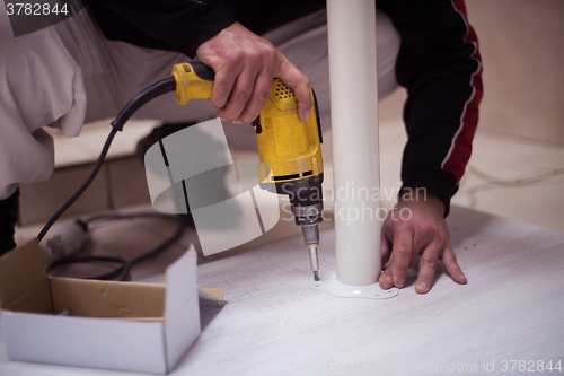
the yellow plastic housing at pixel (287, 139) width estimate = 7.2 centimeters
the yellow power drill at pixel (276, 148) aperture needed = 8.8 centimeters
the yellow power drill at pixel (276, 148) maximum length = 28.9 centimeters
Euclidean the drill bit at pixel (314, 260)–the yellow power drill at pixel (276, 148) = 14.7 centimeters
